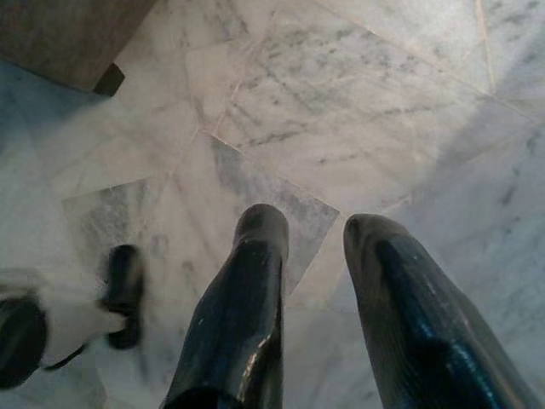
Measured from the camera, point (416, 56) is 0.624 m away.
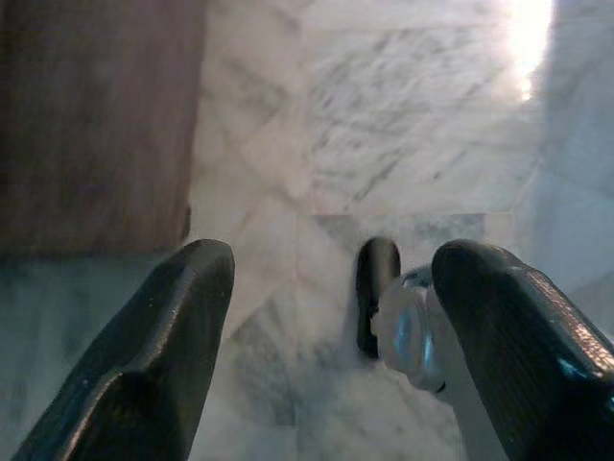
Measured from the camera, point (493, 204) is 0.641 m away.
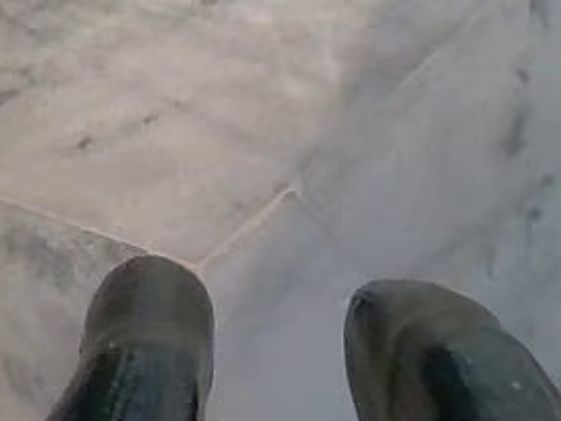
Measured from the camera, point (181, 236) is 0.647 m away.
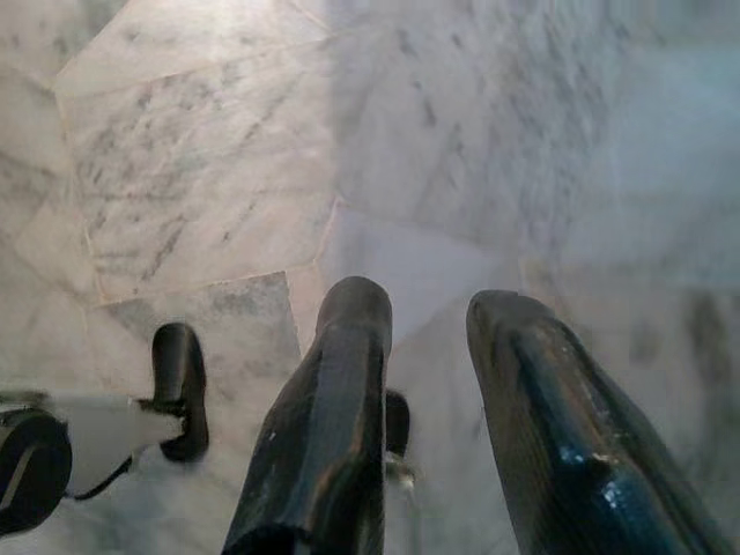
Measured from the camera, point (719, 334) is 0.614 m away.
